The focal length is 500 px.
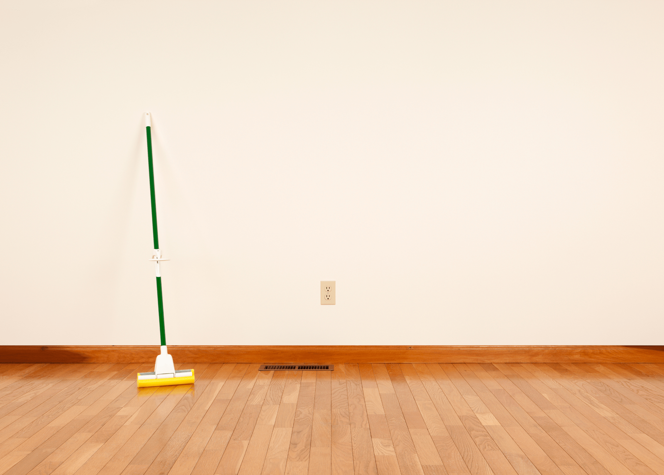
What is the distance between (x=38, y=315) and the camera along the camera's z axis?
2.25 meters

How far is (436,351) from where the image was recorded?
2.21m

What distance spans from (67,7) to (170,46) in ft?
1.57

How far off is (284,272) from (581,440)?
50.5 inches

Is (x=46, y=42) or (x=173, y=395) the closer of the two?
(x=173, y=395)

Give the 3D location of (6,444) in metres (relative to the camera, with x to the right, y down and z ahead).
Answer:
(-0.92, 0.59, 1.41)

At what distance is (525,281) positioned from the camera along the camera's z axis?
222 centimetres

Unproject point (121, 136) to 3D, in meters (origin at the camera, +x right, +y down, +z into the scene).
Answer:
(-0.92, -0.44, 2.18)

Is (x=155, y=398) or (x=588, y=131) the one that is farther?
(x=588, y=131)

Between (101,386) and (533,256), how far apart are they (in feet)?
6.13

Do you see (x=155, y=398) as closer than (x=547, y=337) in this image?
Yes

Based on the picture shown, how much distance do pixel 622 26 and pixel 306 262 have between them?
5.57ft

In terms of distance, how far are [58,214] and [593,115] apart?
2.39m

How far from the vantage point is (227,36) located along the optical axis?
2146mm

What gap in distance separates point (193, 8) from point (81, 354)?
160cm

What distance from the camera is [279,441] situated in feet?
4.71

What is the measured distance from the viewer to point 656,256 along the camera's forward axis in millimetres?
2207

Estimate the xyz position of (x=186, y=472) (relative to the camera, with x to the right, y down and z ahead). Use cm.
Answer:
(-37, 59, 126)

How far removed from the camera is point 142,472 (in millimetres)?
1257

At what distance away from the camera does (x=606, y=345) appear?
223cm

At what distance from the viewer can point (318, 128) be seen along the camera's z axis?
217 cm
